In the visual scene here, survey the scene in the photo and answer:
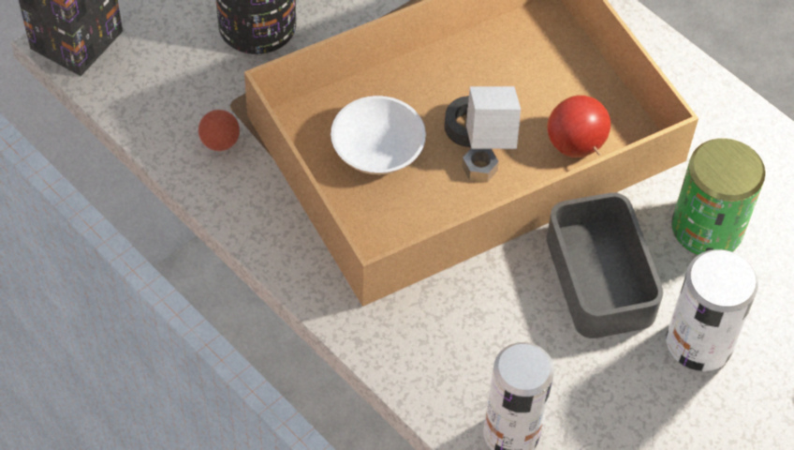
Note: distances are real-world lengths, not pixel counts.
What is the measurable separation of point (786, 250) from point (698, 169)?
15.5 cm

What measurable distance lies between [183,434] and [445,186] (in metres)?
0.53

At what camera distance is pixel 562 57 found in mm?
1825

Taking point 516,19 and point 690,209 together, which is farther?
point 516,19

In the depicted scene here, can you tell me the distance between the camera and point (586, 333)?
1.63 meters

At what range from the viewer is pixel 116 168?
235.8 cm

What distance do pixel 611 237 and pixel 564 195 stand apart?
0.225 feet

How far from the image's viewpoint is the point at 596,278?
1.67 metres

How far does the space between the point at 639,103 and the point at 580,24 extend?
121 mm

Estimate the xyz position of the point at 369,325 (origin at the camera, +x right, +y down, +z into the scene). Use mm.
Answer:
(-27, 98, 1642)

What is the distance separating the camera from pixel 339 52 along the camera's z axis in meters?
1.76

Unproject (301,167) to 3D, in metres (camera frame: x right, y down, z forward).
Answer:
(-0.093, -0.056, 1.652)

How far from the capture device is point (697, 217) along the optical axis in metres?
1.65

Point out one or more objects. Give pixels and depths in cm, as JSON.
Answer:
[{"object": "bowl", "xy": [377, 135], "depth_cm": 175.7}, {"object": "can", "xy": [518, 397], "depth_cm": 146.3}]

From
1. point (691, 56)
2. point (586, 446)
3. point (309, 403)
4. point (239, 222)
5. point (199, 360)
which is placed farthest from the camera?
point (309, 403)

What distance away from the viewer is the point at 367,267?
62.80 inches

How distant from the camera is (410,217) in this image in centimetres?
170.7
